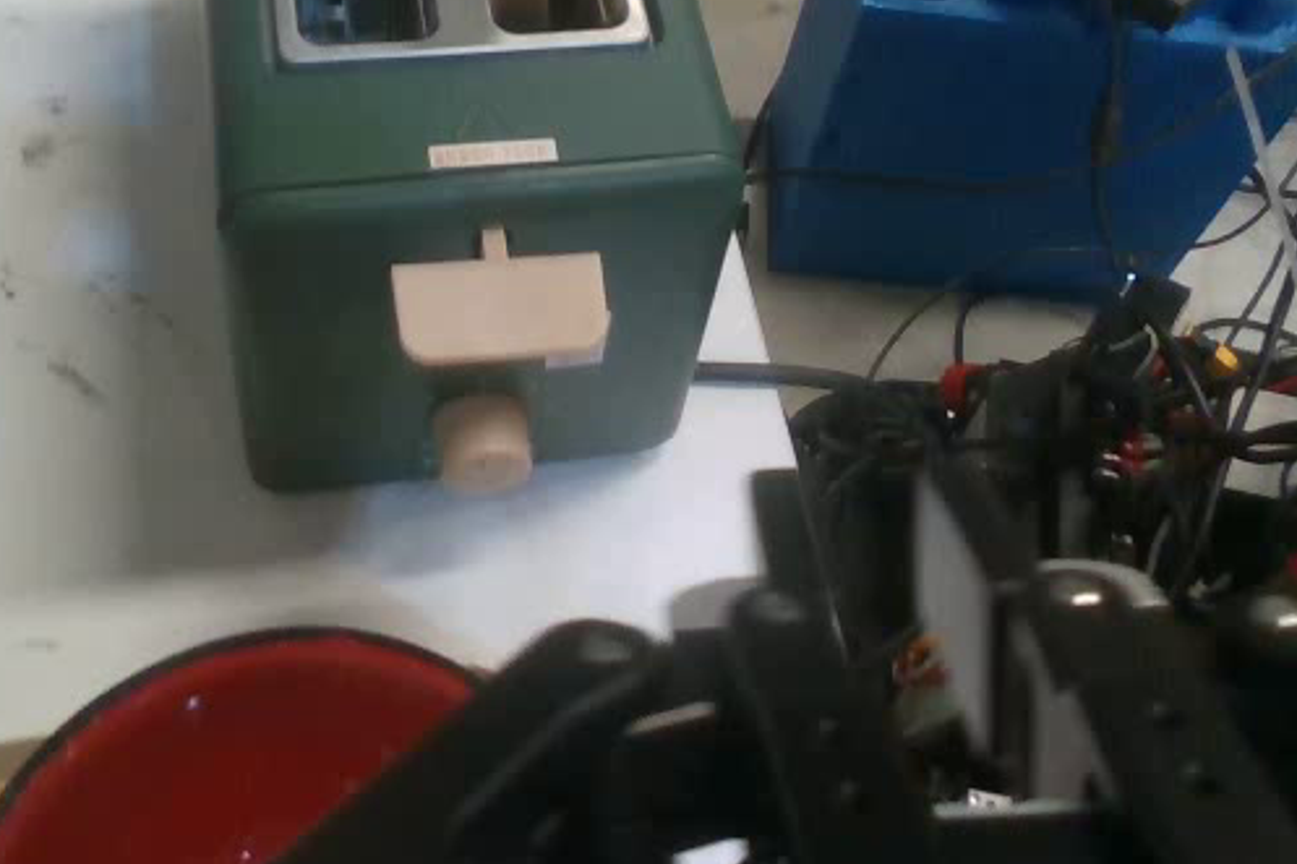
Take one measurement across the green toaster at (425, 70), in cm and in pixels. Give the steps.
Real size ≈ 12.2 cm
Edge pixels: (212, 86), (707, 50)
Size in the image = sqrt((707 - 212)^2 + (86 - 50)^2) = 496 px
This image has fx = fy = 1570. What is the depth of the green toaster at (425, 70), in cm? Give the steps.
Depth = focal length * real size / size in the image = 1570 * 12.2 / 496 = 38.6 cm
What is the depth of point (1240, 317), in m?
1.292
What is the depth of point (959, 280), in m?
1.220
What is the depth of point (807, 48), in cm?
112.7
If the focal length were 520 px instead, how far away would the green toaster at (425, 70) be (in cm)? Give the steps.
Depth = focal length * real size / size in the image = 520 * 12.2 / 496 = 12.8 cm
